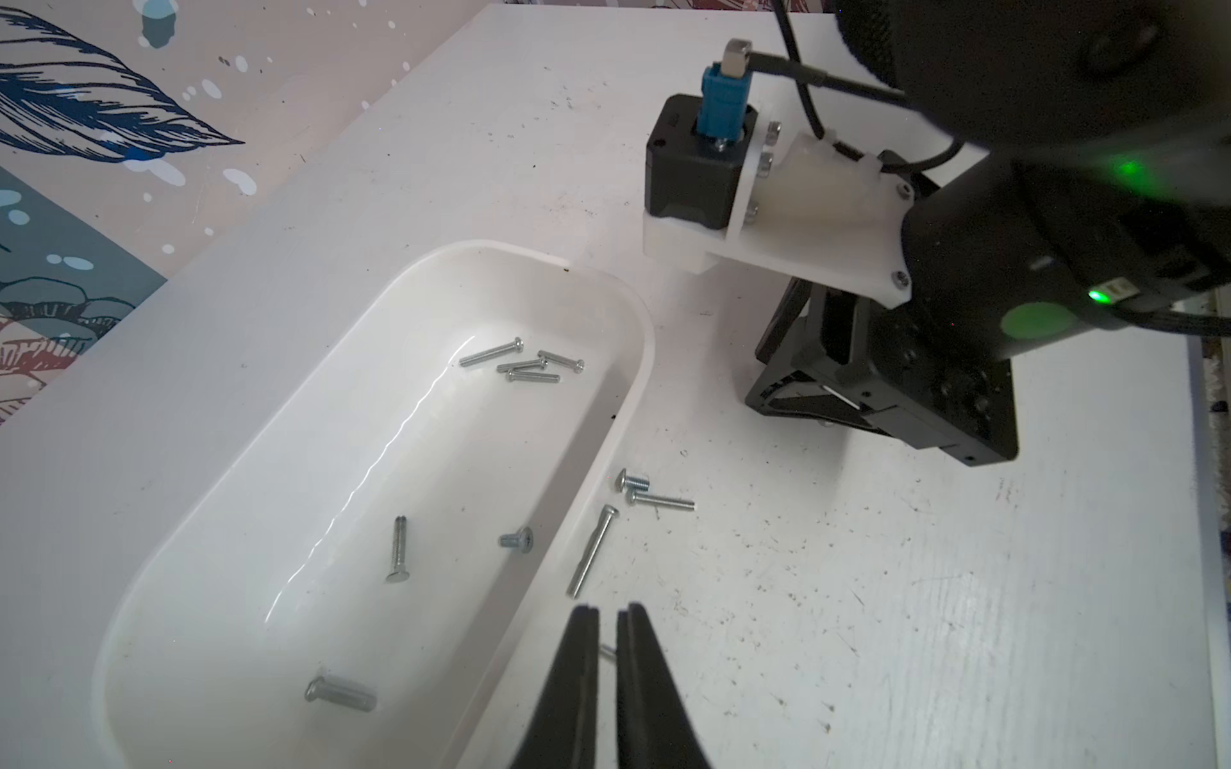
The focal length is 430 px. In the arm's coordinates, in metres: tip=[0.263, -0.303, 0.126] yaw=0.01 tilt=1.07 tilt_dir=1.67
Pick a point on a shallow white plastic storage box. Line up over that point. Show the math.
Shallow white plastic storage box: pixel (495, 247)
Where the gripper would land: (656, 653)
Gap right in the picture ≈ -0.073 m
Gap up in the picture ≈ 0.185 m
Picture right, in the arm's axes = (cos(yaw), sin(yaw)) = (cos(0.01), sin(0.01)) = (1.000, 0.010)
Picture up, in the arm's axes = (-sin(yaw), cos(yaw)) = (-0.010, 1.000)
Move = gap right · picture right + gap up · picture up = -0.073 · (1.000, 0.010) + 0.185 · (-0.010, 1.000) = (-0.075, 0.184) m
New position = tip + move = (0.263, -0.303) + (-0.075, 0.184) = (0.188, -0.119) m
Distance to move = √((-0.075)² + 0.184²) = 0.199 m
Lined up to begin with (within 0.02 m)? 0.199 ≥ 0.02, so no
